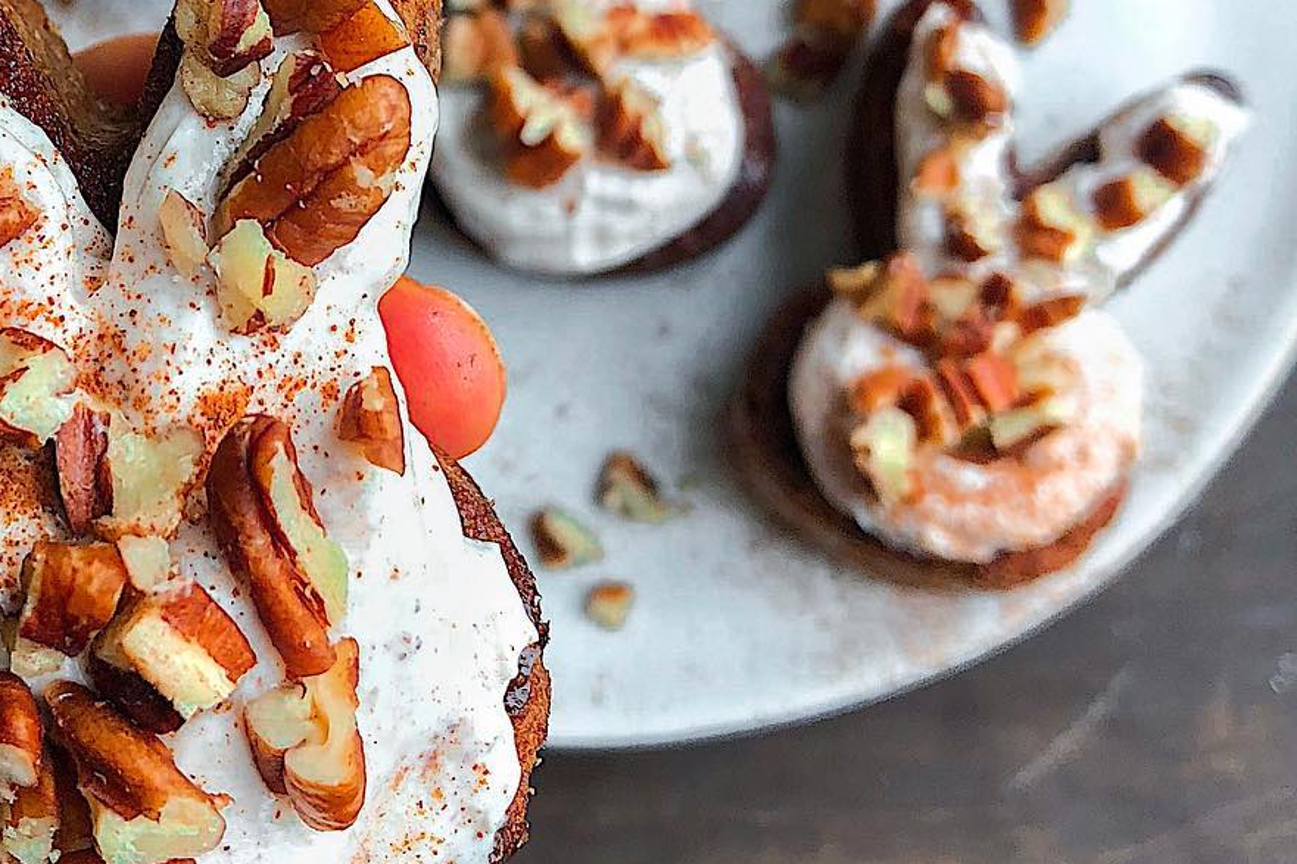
**From the camera, how far is pixel <196, 250>, in metres? Answer in JSON.**
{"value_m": 0.242}

**Tell me the distance between the camera and the bunny-shaped muffin seen at <125, 464>. Report lengths in metres. Answer in JSON.**
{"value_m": 0.240}

**What's the camera-distance offset of pixel <688, 467> beyond the pecan half seen at <277, 542>, in metres? Answer in JSON.**
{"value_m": 0.120}

